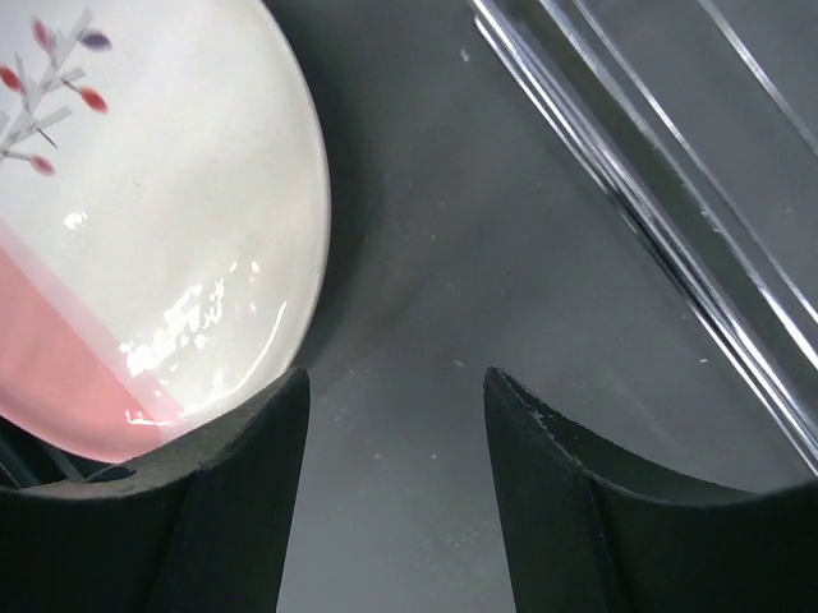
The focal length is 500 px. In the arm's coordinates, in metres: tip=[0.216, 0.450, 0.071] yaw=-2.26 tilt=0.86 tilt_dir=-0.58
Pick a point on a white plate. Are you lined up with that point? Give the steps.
White plate: pixel (166, 230)
Where the gripper would land, going straight down: (416, 358)
Offset right in the picture ≈ -0.103 m
Offset up in the picture ≈ 0.053 m
Picture right, in the arm's axes = (cos(yaw), sin(yaw)) = (cos(-2.26), sin(-2.26)) = (-0.636, -0.772)
Picture up, in the arm's axes = (-sin(yaw), cos(yaw)) = (0.772, -0.636)
Move = offset right × picture right + offset up × picture up = -0.103 × (-0.636, -0.772) + 0.053 × (0.772, -0.636) = (0.106, 0.046) m
Target = tip + move = (0.216, 0.450) + (0.106, 0.046) = (0.322, 0.496) m
Distance to move = √(0.106² + 0.046²) = 0.116 m
Lined up (within 0.02 m)? 0.116 ≥ 0.02, so no
